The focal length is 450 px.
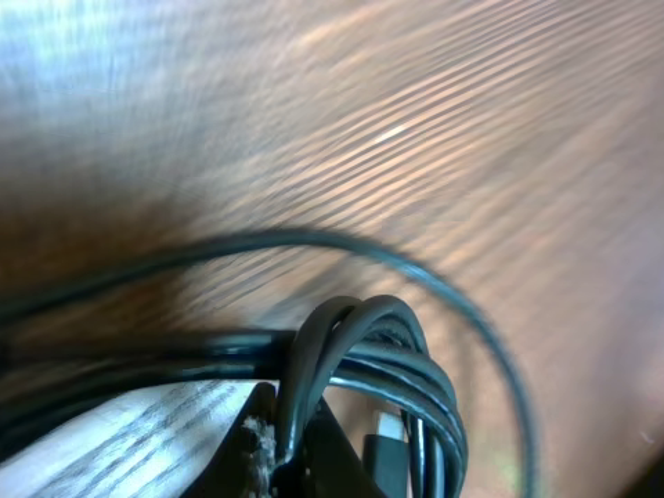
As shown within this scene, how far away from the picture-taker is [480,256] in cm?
15.1

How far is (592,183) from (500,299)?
0.198ft

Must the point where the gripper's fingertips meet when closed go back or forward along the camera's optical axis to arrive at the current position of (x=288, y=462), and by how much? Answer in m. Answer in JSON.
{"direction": "back", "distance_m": 0.023}

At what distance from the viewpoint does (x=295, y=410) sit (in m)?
0.078

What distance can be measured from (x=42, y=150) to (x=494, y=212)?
128 millimetres

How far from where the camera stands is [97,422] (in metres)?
0.094

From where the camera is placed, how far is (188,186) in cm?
9.6

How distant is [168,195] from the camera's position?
0.094m

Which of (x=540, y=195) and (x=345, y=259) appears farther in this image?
(x=540, y=195)

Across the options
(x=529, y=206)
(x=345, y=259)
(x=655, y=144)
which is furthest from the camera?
(x=655, y=144)

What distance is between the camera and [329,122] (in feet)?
0.367

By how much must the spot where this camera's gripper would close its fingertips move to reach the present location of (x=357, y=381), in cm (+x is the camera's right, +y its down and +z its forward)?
(1.5, -0.4, 0.9)

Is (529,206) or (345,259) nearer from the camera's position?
(345,259)

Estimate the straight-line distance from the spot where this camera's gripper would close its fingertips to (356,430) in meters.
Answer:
0.046

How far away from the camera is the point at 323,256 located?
0.388 ft

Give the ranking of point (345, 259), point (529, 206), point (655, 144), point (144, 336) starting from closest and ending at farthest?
point (144, 336)
point (345, 259)
point (529, 206)
point (655, 144)

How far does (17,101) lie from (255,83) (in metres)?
0.047

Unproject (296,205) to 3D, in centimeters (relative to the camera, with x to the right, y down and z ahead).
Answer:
(-0.9, -1.1, 11.1)

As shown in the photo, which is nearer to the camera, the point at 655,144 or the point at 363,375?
the point at 363,375

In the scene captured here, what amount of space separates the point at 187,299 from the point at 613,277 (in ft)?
0.588

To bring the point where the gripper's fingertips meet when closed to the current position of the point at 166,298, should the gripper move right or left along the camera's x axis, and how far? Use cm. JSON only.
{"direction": "left", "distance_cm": 2.8}

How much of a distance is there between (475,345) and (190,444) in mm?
99

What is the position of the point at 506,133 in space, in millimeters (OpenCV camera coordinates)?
(55, -36, 146)

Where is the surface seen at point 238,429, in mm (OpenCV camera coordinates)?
(-15, 29, 72)

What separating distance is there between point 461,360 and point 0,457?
0.430 ft

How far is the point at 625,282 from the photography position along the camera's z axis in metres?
0.204

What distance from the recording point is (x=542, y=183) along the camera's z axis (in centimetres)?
16.1
